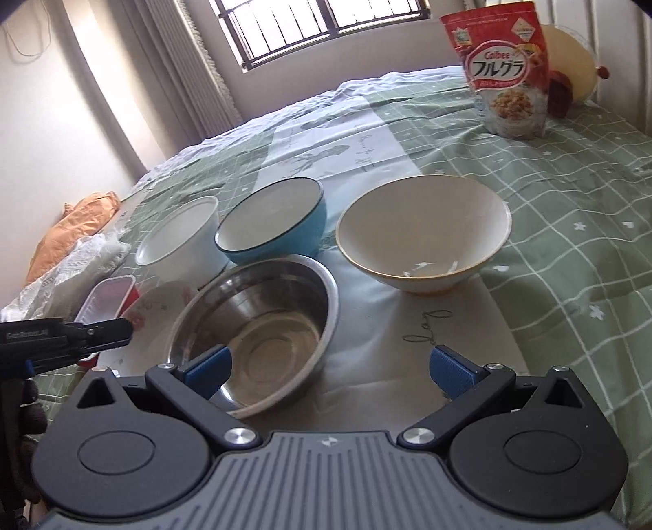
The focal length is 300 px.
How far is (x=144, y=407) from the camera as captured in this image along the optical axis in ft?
0.234

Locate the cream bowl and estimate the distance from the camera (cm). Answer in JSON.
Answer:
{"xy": [424, 232], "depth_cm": 29.2}

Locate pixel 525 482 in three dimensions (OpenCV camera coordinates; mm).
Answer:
(35, 37, 36)

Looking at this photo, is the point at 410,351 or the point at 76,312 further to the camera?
the point at 76,312

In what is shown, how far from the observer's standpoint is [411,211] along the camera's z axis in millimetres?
294

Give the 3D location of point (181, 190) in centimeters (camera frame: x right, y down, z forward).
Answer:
(-44.0, -25.1, 80.8)

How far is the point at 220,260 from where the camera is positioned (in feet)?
1.344

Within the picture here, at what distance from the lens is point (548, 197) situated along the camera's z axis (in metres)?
0.265

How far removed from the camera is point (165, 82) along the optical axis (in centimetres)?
178.2

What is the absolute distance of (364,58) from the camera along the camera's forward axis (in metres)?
1.714

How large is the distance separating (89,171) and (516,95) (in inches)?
73.87

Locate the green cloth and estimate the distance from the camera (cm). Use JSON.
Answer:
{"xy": [571, 253], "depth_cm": 20.8}

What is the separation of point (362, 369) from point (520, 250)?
0.611 ft

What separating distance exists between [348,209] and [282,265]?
0.085m

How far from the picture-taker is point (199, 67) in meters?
1.700

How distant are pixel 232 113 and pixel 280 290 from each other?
220.1cm

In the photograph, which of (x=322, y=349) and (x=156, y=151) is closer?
(x=322, y=349)

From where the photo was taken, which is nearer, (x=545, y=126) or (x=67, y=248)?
(x=545, y=126)

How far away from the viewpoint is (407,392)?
20.7 cm
